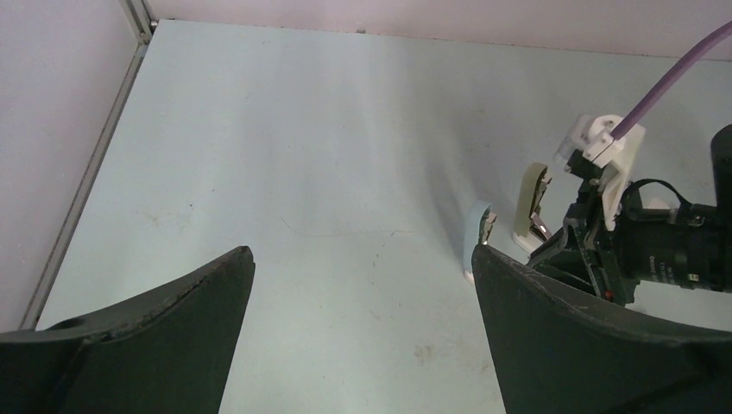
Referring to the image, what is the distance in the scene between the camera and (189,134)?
50.5 centimetres

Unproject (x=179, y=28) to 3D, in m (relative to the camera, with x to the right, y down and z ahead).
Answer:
(-0.314, -0.300, 0.612)

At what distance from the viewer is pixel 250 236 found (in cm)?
43.8

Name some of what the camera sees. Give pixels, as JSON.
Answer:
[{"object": "stapler", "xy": [477, 237]}]

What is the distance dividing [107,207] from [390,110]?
1.299ft

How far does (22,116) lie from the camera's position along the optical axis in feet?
1.310

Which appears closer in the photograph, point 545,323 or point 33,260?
point 545,323

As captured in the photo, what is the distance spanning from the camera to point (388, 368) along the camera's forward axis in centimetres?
38.2

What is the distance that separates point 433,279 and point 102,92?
21.11 inches

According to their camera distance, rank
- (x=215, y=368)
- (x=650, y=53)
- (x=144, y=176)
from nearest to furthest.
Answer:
1. (x=215, y=368)
2. (x=144, y=176)
3. (x=650, y=53)

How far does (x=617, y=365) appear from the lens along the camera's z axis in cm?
6.4

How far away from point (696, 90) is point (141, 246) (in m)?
0.938

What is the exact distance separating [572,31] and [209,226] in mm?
710

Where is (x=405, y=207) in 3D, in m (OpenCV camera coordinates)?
(0.047, -0.001, 0.482)

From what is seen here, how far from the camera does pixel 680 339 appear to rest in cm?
5.2

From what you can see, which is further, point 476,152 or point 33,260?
point 476,152

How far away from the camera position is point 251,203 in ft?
1.510

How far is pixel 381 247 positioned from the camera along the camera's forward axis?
449mm
